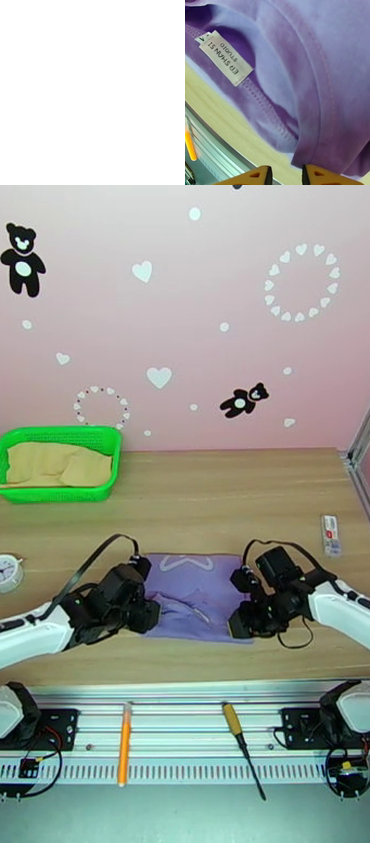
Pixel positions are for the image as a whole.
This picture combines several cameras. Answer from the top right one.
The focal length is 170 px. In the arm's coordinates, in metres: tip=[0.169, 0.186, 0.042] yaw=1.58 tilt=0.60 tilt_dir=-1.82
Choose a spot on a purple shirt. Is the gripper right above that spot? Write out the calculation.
Purple shirt: at (342, 45)
Going straight down, the gripper lands at: (303, 155)
Error right in the picture ≈ 0.019 m
Error up in the picture ≈ 0.072 m
Picture right, in the arm's axes = (cos(yaw), sin(yaw)) = (cos(1.58), sin(1.58)) = (-0.009, 1.000)
Picture up, in the arm's axes = (-sin(yaw), cos(yaw)) = (-1.000, -0.009)
Move = error right · picture right + error up · picture up = 0.019 · (-0.009, 1.000) + 0.072 · (-1.000, -0.009) = (-0.072, 0.018) m
New position = tip + move = (0.169, 0.186) + (-0.072, 0.018) = (0.097, 0.204) m
Length of the move = √((-0.072)² + 0.018²) = 0.074 m
Lined up (within 0.02 m)? 0.074 ≥ 0.02, so no
